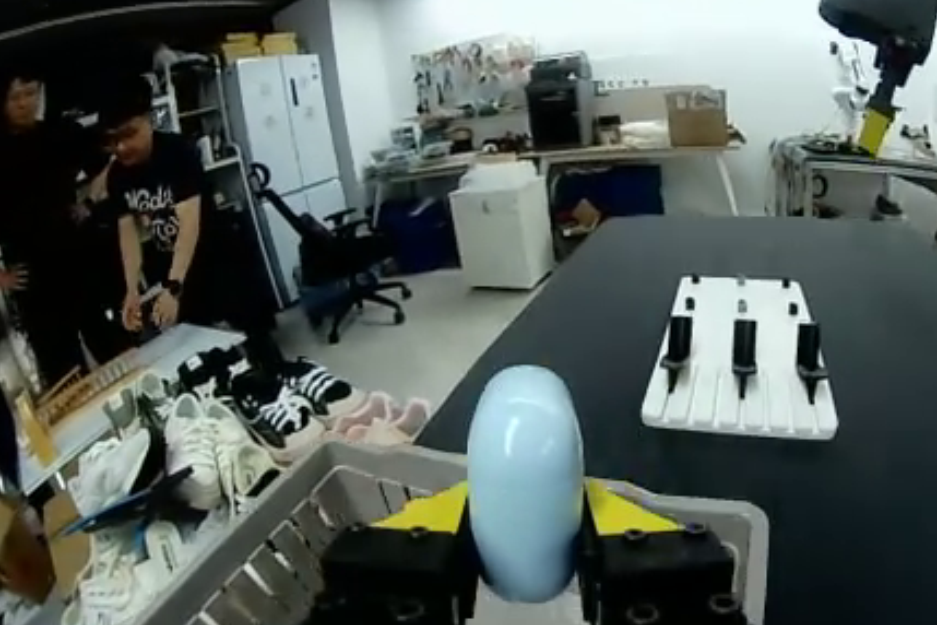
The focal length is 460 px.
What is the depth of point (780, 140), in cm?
253.3
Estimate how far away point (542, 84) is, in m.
2.726
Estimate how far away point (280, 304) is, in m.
3.006
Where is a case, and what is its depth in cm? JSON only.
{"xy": [525, 479], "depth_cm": 7.8}
